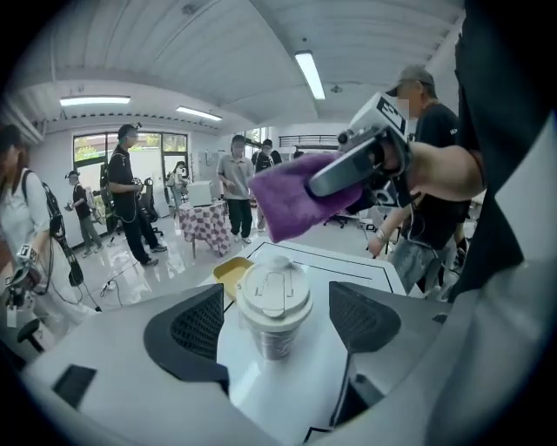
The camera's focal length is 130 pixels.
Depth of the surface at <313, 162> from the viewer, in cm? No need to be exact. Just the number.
15

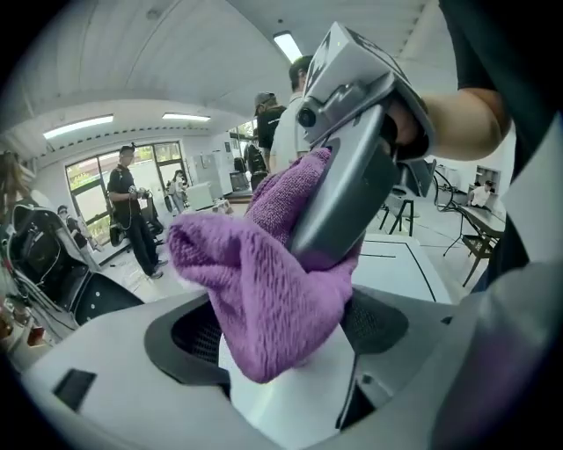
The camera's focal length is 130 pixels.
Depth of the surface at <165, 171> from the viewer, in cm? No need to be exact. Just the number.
356

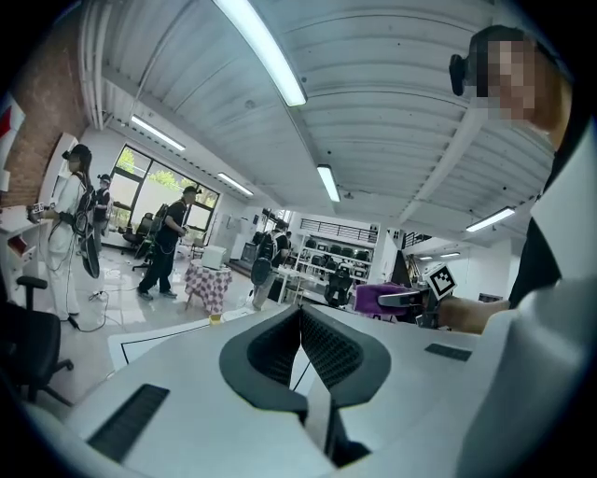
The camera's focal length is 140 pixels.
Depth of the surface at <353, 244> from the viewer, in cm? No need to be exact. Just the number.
433

